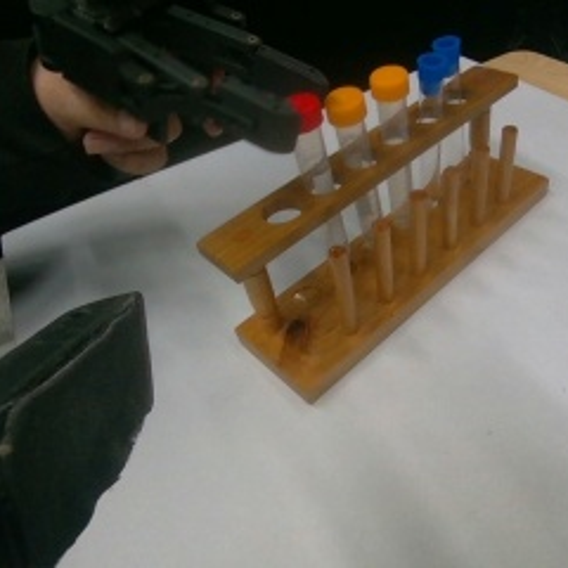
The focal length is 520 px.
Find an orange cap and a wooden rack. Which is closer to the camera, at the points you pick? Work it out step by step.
Orange cap: pixel (391, 76), depth ~ 27.3 cm
Wooden rack: pixel (318, 325), depth ~ 30.2 cm
Depths: 27.3 < 30.2
Closer: orange cap
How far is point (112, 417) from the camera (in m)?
0.07
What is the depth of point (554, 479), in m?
0.23
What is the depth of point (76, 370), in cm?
6.7
